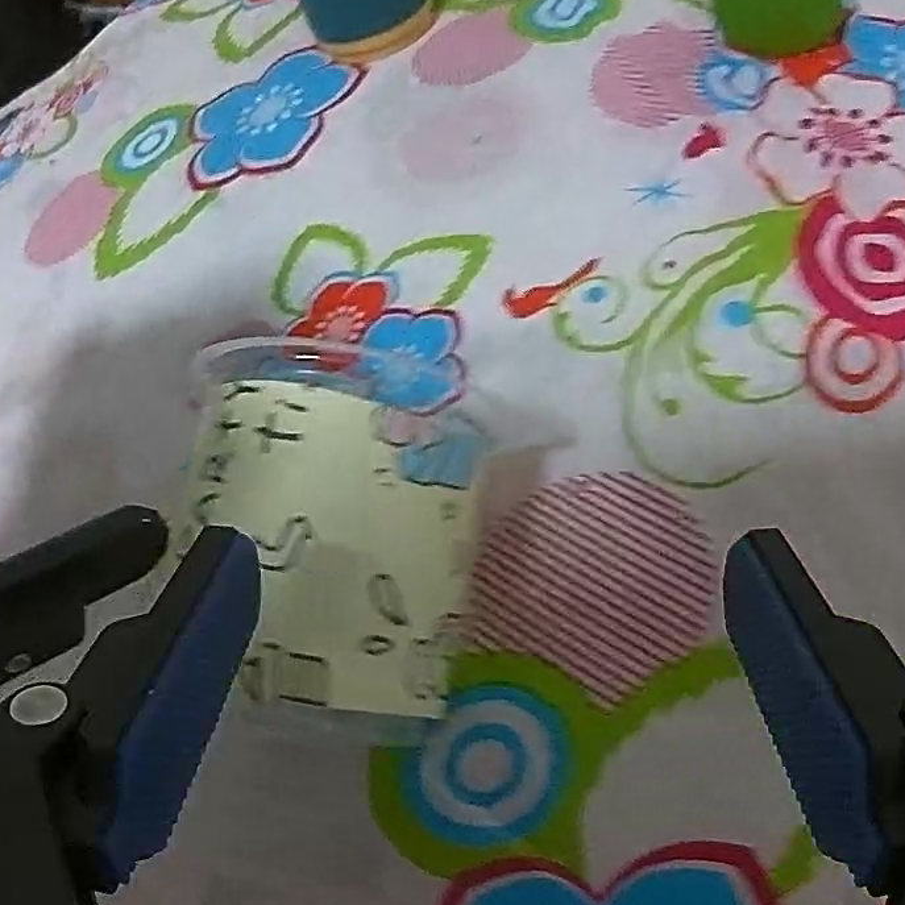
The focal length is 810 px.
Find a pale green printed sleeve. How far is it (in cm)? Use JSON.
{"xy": [339, 542], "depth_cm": 14.2}
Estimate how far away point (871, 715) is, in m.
0.07
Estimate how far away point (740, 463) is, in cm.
19.3
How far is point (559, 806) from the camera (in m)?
0.15
